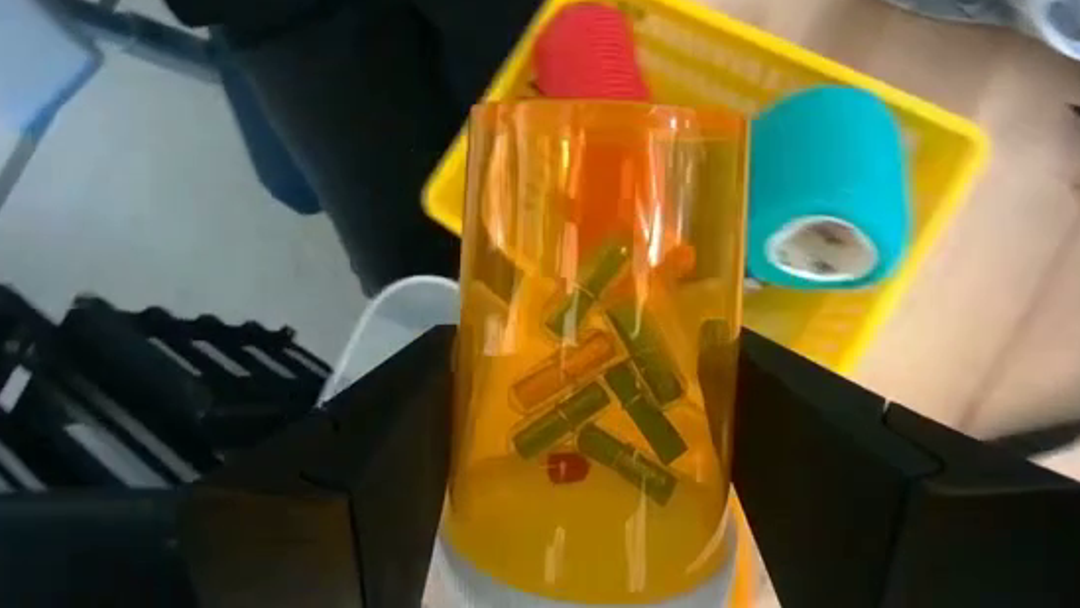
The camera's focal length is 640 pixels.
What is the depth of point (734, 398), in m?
0.090
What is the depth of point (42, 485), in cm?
32.2
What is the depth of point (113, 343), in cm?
35.5
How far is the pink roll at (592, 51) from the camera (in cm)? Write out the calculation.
Real size ~ 3.6 cm
Endpoints: (534, 51), (634, 51)
Apparent size = 634 - 534 = 100 px
Distance from the camera = focal length * real size / apparent size = 640 * 3.6 / 100 = 23.0 cm
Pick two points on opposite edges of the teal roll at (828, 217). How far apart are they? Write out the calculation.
Real size ~ 6.2 cm
Endpoints: (828, 87), (828, 288)
Apparent size = 288 - 87 = 201 px
